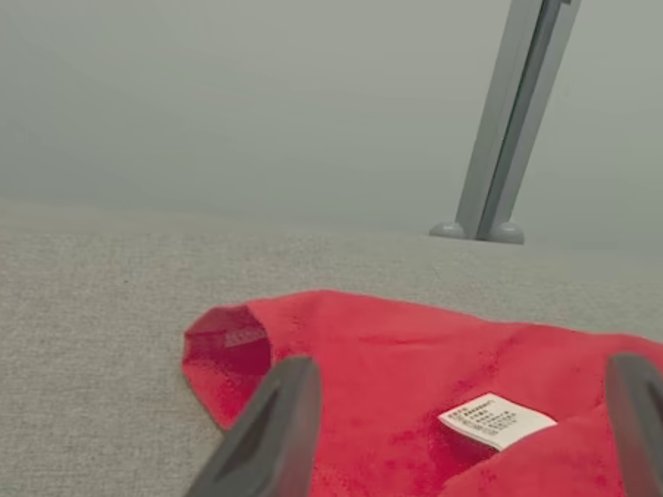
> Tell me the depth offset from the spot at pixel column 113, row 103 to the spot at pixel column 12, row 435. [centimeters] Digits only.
-40.2
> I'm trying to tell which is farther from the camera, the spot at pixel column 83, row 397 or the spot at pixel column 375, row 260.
spot at pixel column 375, row 260
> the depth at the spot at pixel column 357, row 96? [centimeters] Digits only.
65.4
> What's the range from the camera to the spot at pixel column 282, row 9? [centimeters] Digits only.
61.4
